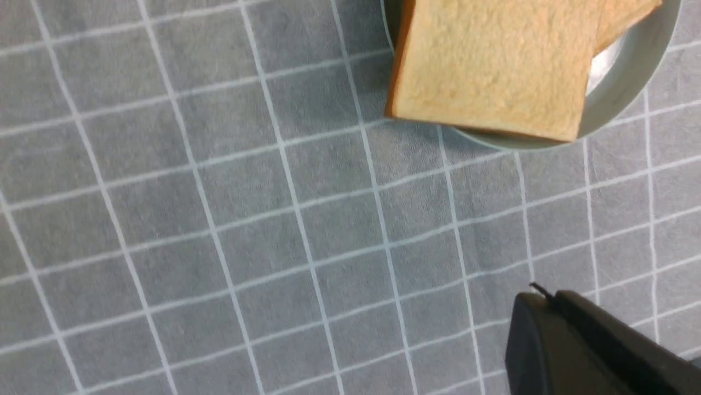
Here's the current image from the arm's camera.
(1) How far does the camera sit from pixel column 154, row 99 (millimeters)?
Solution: Pixel column 154, row 99 sits about 255 millimeters away.
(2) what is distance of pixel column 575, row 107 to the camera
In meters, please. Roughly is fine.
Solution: Estimated at 0.28 meters.
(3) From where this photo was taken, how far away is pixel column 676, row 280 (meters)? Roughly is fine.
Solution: Roughly 0.39 meters from the viewpoint.
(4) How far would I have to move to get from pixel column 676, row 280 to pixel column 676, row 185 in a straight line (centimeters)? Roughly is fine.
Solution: About 8 centimeters apart.
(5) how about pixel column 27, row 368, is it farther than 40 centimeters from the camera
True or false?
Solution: false
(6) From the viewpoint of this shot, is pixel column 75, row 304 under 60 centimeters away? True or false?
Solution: true
